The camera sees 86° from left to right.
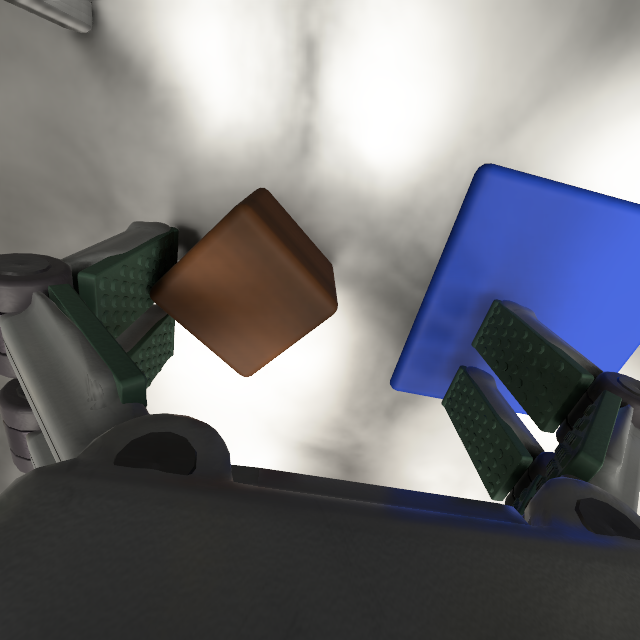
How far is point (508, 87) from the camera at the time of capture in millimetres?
107

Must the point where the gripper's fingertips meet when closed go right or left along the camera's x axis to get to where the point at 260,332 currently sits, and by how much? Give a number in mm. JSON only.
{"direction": "left", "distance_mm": 20}

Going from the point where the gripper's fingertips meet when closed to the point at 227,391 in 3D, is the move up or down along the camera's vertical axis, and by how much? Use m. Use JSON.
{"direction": "down", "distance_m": 0.031}

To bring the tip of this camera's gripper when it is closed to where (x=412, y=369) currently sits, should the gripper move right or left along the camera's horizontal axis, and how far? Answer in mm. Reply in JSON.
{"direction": "right", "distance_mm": 38}

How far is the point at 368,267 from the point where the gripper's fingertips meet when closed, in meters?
0.029

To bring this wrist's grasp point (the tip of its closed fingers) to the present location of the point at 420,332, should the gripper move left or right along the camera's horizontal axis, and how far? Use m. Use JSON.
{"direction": "right", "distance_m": 0.039}

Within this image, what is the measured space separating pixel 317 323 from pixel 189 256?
0.129 ft

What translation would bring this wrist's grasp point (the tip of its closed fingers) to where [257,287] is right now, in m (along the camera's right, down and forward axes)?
(-0.020, -0.012, -0.035)

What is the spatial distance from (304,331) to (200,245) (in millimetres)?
37

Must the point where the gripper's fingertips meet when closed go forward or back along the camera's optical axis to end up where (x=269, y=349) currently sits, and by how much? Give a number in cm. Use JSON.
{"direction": "back", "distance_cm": 2.6}

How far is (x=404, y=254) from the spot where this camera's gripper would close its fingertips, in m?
0.041

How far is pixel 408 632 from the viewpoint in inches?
1.06

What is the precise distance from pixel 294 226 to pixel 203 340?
0.048m

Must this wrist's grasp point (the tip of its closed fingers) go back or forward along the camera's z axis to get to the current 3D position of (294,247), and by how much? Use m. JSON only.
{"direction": "back", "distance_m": 0.032}

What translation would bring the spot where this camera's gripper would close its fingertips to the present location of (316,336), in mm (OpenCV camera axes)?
(-4, 4, 19)

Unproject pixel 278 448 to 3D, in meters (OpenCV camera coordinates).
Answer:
(-0.022, 0.067, 0.179)

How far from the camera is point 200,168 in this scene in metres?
0.117

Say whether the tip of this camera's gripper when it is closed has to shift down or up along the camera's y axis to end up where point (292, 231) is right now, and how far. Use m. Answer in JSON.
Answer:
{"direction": "up", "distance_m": 0.031}

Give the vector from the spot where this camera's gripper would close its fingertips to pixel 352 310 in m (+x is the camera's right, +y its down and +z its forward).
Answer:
(0.011, -0.007, 0.013)

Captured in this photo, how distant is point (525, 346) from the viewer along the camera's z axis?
10.4 cm
